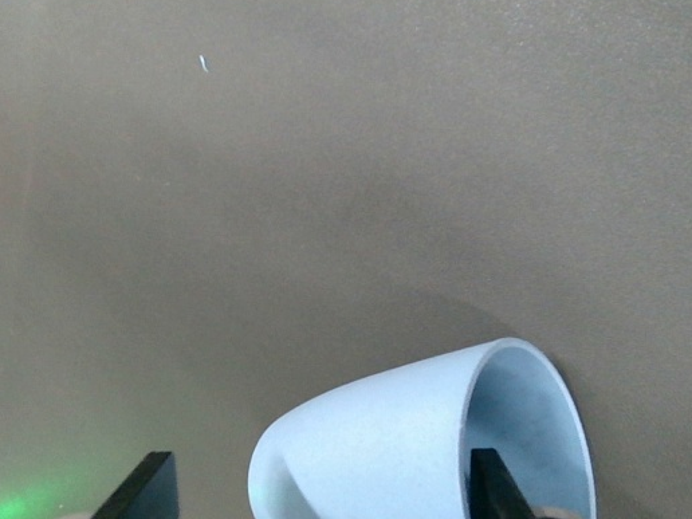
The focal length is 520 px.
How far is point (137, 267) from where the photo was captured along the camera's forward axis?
0.299m

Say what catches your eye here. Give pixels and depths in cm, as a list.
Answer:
- light-blue cup [394, 498]: 13.4 cm

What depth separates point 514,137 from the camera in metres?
0.176

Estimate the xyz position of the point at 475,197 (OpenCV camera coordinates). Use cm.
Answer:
(4.6, -2.2, 18.5)

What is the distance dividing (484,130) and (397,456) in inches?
4.42

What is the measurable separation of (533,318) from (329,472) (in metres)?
0.086

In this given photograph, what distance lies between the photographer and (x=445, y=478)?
125 mm

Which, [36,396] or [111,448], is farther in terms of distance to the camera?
[36,396]

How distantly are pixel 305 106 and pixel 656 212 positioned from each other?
0.139 metres

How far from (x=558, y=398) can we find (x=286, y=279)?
0.126 metres

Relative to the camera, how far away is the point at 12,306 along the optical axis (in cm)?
38.9

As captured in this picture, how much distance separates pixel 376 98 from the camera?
0.668 feet

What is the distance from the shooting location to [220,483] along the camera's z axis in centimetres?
27.7

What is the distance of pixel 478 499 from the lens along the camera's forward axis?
135 mm

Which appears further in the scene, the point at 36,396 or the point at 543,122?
the point at 36,396

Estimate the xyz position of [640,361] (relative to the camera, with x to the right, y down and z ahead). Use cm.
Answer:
(9.3, 3.2, 15.9)

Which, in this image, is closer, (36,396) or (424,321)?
(424,321)

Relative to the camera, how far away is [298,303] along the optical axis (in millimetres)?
235
